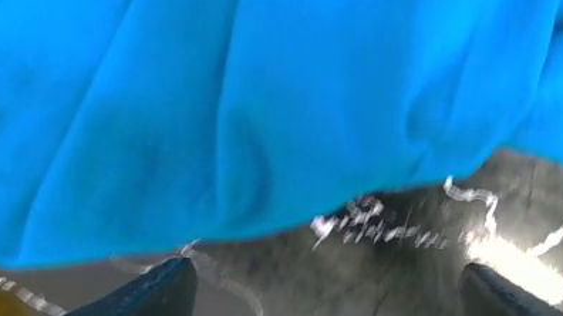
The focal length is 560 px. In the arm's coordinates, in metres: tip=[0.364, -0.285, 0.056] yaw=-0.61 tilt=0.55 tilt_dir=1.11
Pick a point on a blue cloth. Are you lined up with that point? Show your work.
Blue cloth: pixel (141, 56)
Spot straight below the gripper: (340, 224)
Offset right in the image ≈ -0.052 m
Offset up in the image ≈ 0.057 m
Image right, in the arm's axes = (cos(yaw), sin(yaw)) = (cos(-0.61), sin(-0.61)) = (0.820, -0.573)
Image up, in the arm's axes = (-sin(yaw), cos(yaw)) = (0.573, 0.820)
Move = offset right × image right + offset up × image up = -0.052 × (0.820, -0.573) + 0.057 × (0.573, 0.820) = (-0.010, 0.077) m
Target = tip + move = (0.364, -0.285) + (-0.010, 0.077) = (0.354, -0.208) m
Length of the move = √((-0.010)² + 0.077²) = 0.078 m
Lined up (within 0.02 m)? 0.078 ≥ 0.02, so no
